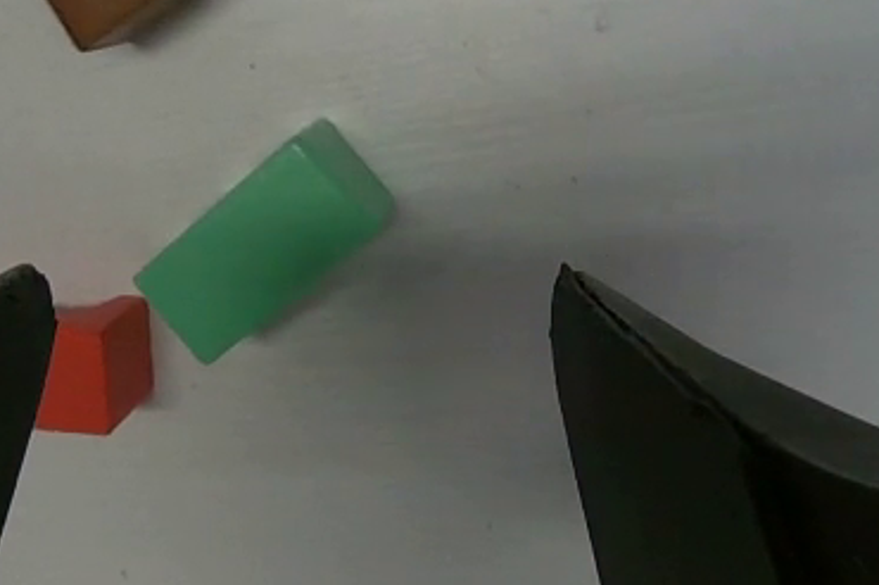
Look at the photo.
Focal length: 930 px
**In the horizontal range covered by the small red block @ 98,379 and the green block @ 310,205, is the green block @ 310,205 at the right or left end?**
right

**For an observer opposite the camera and looking at it, does the green block @ 310,205 appear to the right of the small red block @ 98,379?**
no

